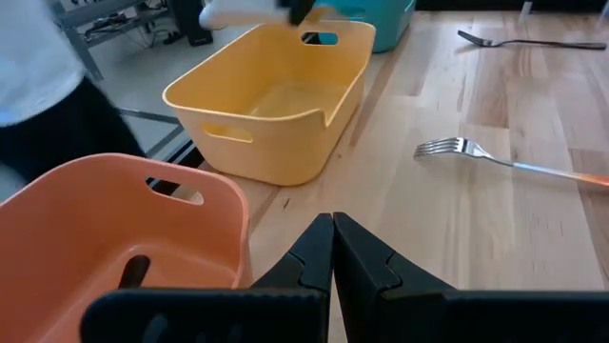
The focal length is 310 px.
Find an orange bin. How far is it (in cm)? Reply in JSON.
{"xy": [265, 101], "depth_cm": 37.8}
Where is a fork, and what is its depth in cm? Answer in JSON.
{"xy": [460, 146], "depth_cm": 26.8}
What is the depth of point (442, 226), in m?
0.23
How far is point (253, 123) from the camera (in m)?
0.21
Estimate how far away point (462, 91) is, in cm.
35.6
